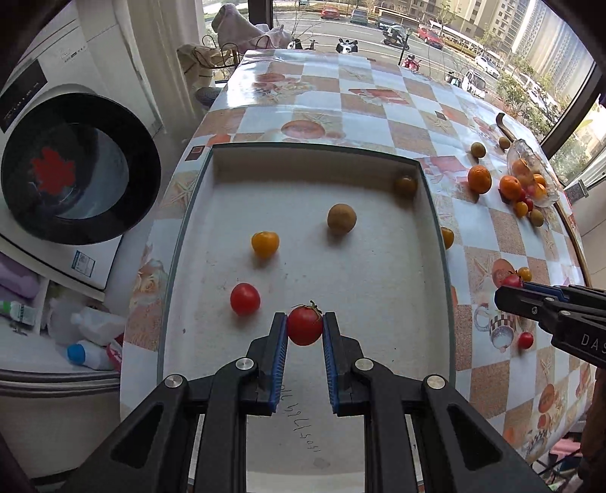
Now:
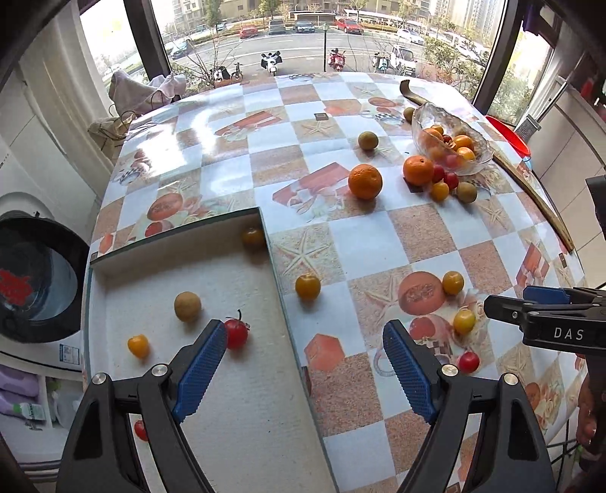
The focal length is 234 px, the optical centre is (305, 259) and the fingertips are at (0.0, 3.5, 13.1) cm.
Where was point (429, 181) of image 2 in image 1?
[515, 199]
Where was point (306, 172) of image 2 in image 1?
[435, 154]
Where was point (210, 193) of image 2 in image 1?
[353, 135]
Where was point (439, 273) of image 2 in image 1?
[515, 267]
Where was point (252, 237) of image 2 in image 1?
[409, 184]
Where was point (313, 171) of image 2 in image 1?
[439, 155]
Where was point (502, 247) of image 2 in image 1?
[550, 269]
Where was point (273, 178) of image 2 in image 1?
[409, 147]
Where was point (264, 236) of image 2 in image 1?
[419, 186]
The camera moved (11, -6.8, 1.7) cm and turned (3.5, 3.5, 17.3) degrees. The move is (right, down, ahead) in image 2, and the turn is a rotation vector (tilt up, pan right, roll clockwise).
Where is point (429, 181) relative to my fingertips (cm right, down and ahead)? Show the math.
In image 1: (515, 199)
Lens distortion: too large to triangulate
Depth by eye: about 23.5 cm
Right of the camera: about 14.5 cm
Down from the camera: about -9.0 cm
From the fingertips = (right, down, depth) - fingertips = (14.5, -9.0, 23.5) - (0.0, 3.5, 13.1) = (14.5, -12.5, 10.4) cm
Between the fingers? no
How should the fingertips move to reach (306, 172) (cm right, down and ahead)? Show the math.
In image 1: (435, 154)
Lens distortion: too large to triangulate
Depth by eye: about 25.8 cm
Right of the camera: about 0.2 cm
Down from the camera: about -10.0 cm
From the fingertips = (right, down, depth) - fingertips = (0.2, -10.0, 25.8) - (0.0, 3.5, 13.1) = (0.2, -13.5, 12.7) cm
Between the fingers? no
